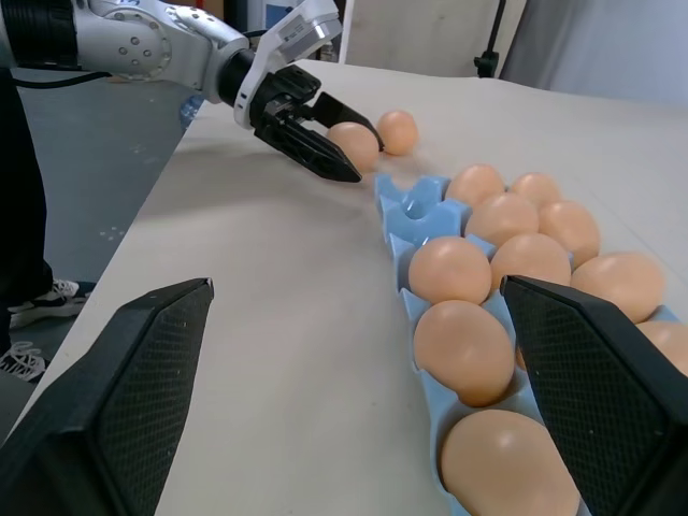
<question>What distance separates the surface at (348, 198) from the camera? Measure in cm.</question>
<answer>34.6 centimetres</answer>
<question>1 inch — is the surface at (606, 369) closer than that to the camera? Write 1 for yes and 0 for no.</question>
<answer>0</answer>
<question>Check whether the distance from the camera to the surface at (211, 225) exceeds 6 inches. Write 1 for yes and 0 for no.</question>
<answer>1</answer>
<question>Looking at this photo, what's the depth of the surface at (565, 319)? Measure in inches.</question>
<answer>3.1 inches</answer>
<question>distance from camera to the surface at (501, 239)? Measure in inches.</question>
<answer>10.1 inches</answer>
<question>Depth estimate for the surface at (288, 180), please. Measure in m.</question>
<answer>0.358 metres</answer>
